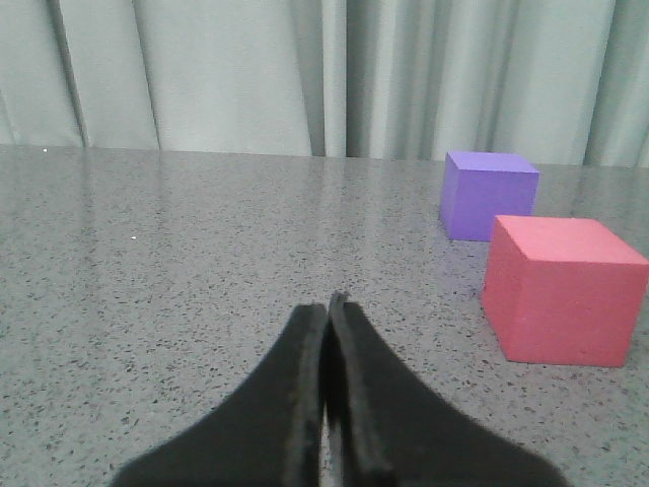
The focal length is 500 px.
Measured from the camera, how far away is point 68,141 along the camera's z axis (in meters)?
0.637

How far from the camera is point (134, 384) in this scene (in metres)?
0.234

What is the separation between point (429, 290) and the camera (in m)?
0.323

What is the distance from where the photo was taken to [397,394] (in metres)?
0.077

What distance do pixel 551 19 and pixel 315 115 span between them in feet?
0.986

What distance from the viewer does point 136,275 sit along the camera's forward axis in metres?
0.330

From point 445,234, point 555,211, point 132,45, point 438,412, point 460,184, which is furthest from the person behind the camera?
point 132,45

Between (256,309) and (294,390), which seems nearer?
(294,390)

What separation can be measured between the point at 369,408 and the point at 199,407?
170 millimetres

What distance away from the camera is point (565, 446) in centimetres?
20.7

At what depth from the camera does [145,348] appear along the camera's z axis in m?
0.259

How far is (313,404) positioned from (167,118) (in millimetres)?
613

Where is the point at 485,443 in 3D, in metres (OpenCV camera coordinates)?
(0.020, 0.029, 0.064)

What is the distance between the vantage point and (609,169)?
0.624m

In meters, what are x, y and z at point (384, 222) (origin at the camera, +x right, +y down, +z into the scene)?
(0.052, 0.001, 0.433)

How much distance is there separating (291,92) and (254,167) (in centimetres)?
11.1

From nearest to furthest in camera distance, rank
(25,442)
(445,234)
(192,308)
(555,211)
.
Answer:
(25,442)
(192,308)
(445,234)
(555,211)

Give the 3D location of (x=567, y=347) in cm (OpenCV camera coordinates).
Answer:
(12.1, 6.3, 25.0)

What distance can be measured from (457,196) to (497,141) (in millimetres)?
323

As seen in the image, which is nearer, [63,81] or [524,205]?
[524,205]

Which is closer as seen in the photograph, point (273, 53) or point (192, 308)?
point (192, 308)

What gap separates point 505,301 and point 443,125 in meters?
0.412

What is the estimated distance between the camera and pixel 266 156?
2.056 ft
